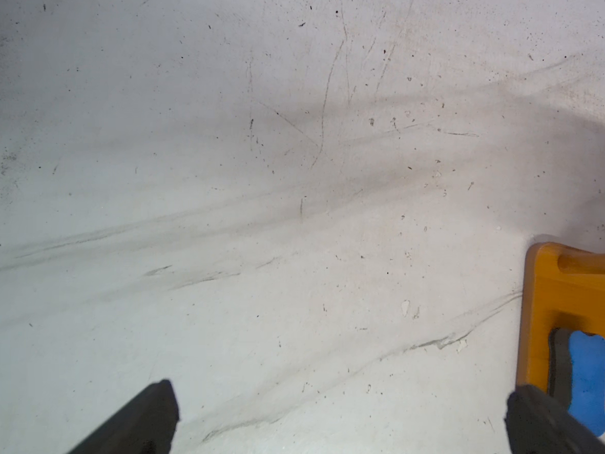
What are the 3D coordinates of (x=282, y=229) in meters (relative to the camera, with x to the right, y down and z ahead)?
(-0.014, 0.001, 0.262)

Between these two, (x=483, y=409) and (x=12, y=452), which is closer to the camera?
(x=12, y=452)

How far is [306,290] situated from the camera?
0.852ft

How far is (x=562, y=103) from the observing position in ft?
0.987

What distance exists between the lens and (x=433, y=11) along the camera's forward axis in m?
0.296

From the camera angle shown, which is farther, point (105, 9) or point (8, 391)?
point (105, 9)

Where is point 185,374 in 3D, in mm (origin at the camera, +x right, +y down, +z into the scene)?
(-76, 91, 247)

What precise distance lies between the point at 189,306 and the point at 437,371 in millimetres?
190

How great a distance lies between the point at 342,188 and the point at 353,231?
0.109 feet

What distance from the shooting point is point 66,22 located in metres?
0.263

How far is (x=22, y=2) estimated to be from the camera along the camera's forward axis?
0.261m

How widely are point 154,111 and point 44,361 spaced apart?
0.545 feet

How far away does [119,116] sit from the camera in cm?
26.0

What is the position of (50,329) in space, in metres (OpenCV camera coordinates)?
(-0.155, 0.059, 0.243)

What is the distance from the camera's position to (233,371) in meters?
0.250

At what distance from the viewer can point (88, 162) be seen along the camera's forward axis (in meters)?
0.255

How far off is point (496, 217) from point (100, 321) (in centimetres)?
30.6

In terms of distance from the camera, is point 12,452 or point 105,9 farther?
point 105,9

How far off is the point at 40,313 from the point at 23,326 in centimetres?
1.1

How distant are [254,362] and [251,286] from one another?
48 millimetres

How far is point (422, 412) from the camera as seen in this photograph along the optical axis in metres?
0.259
